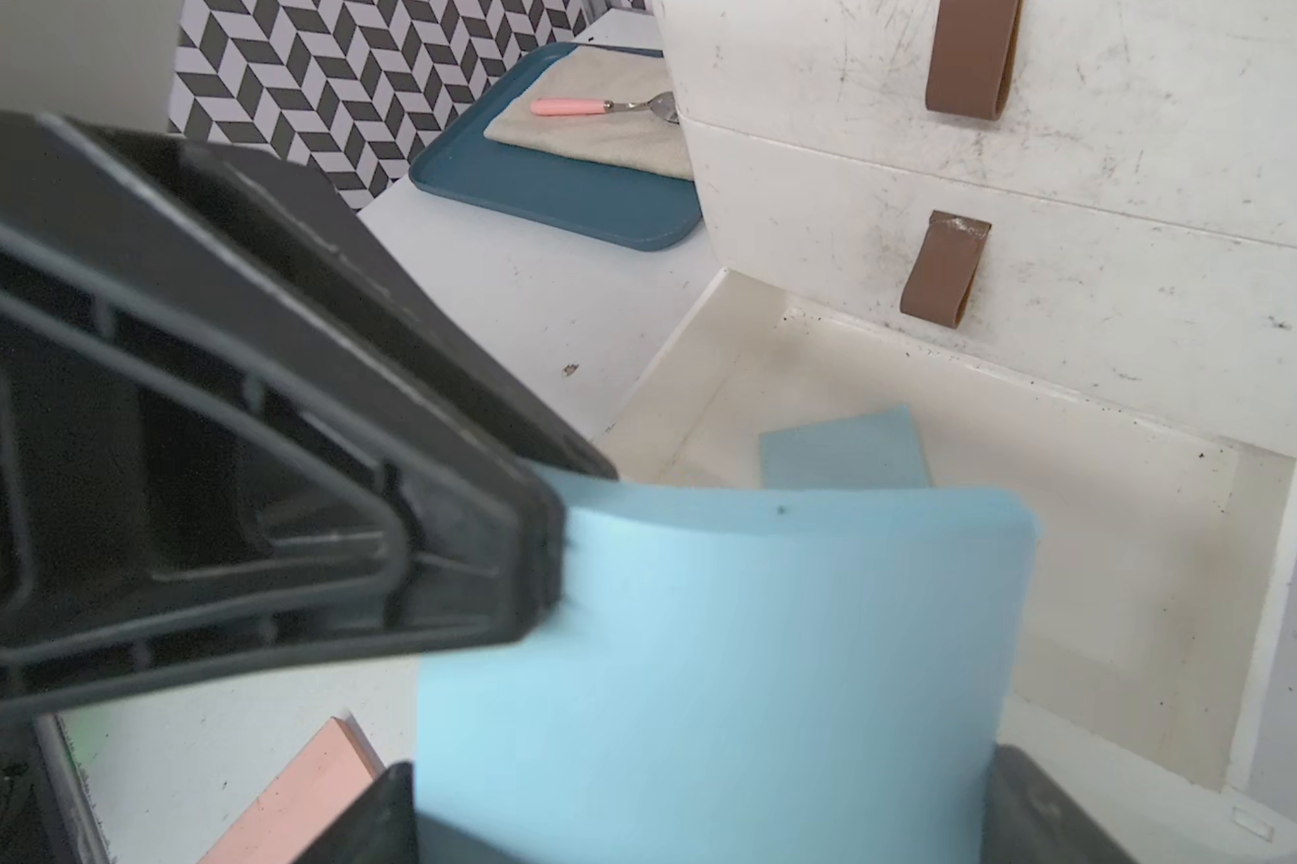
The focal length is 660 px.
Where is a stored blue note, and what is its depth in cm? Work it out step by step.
Position in the image: (842, 447)
Edges: (759, 457), (921, 446)
Size in pixels = √((921 − 759)² + (457 − 446)²) = 162 px
Physical size ≈ 7.8 cm
Distance from the camera = focal length × physical size / size in pixels = 660 × 7.8 / 162 = 31.8 cm
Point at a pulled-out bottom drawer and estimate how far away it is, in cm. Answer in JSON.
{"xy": [1097, 519], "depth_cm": 28.5}
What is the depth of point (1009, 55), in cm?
16.9
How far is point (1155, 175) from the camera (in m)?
0.173
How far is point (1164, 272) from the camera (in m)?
0.189
